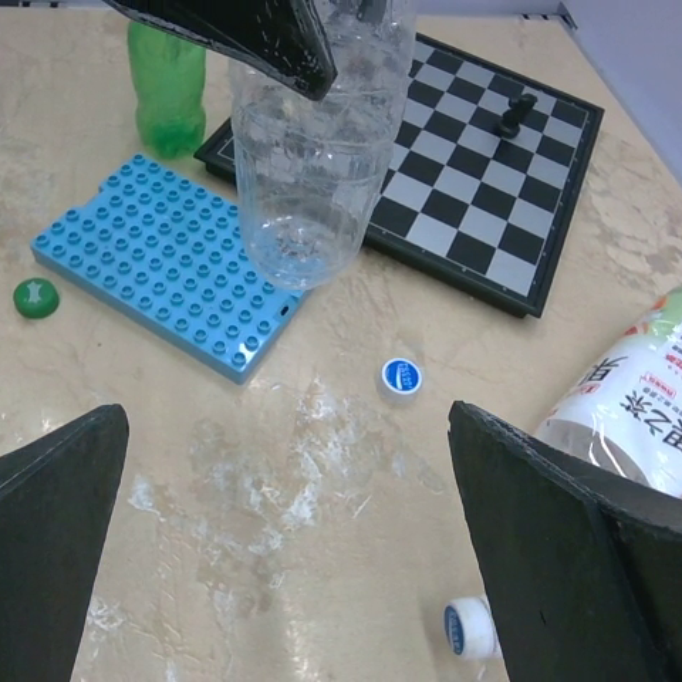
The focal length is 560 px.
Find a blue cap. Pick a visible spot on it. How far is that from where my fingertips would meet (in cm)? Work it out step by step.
Where the fingertips would meet: pixel (285, 417), depth ≈ 14.9 cm
Blue cap: pixel (399, 377), depth ≈ 39.6 cm
Ahead = object depth − fingertip depth = 39.6 − 14.9 = 24.7 cm
Right of the fingertips ≈ 7.8 cm
Down from the fingertips ≈ 0.2 cm
Distance = √(ahead² + right² + down²) = √(24.7² + 7.8² + 0.2²) = 25.9 cm
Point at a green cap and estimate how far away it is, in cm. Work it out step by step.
Position in the image: (37, 296)
Opposite edges: (16, 308), (56, 288)
Size in the image = √((56 − 16)² + (308 − 288)²) = 45 px
Actual size ≈ 3.1 cm
Depth = focal length × actual size ÷ size in the image = 560 × 3.1 ÷ 45 = 38.6 cm
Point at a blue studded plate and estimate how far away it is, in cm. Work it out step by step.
Position in the image: (166, 269)
Opposite edges: (86, 202), (286, 325)
Size in the image = √((286 − 86)² + (325 − 202)²) = 235 px
Actual size ≈ 18.6 cm
Depth = focal length × actual size ÷ size in the image = 560 × 18.6 ÷ 235 = 44.3 cm
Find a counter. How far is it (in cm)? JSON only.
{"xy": [252, 540], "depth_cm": 34.1}
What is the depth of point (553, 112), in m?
0.574
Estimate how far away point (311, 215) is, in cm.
25.5
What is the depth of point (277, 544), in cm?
34.1
